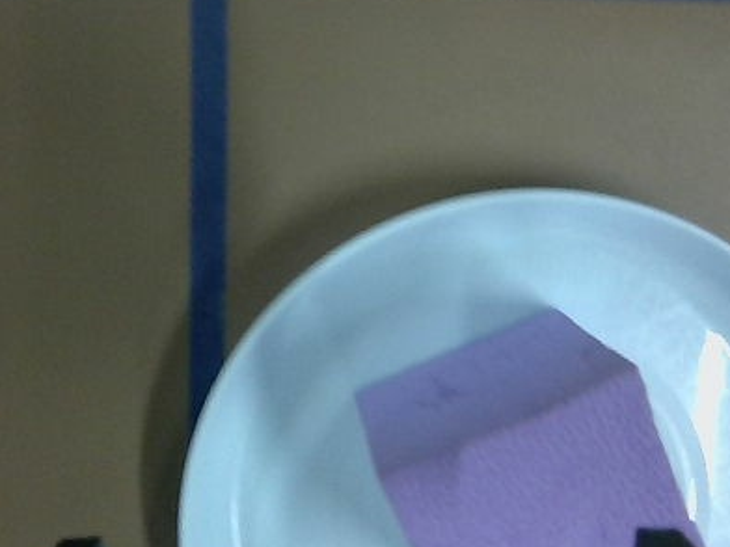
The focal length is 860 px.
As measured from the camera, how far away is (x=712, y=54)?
242mm

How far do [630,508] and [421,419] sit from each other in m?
0.052

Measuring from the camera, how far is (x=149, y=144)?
23.3 centimetres

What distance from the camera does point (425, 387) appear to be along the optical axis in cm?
23.3

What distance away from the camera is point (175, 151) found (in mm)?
233

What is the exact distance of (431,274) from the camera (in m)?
0.240

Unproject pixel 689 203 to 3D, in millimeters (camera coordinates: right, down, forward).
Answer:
(91, -20, 249)

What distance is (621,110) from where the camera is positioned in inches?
9.54

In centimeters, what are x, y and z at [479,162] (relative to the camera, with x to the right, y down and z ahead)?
(3.2, -3.1, 24.1)

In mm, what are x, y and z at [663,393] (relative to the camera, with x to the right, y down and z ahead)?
(84, 34, 252)

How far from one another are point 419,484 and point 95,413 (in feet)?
0.334

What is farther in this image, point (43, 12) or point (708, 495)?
point (708, 495)

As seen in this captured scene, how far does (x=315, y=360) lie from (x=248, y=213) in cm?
4.5

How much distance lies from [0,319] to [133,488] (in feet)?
0.204

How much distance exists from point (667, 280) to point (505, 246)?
0.152ft

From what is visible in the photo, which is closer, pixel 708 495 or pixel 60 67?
pixel 60 67

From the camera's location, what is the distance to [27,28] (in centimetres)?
22.4

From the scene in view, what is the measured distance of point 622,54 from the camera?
0.786 ft

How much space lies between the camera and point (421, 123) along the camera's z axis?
239 millimetres

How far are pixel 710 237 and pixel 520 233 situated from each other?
0.161ft
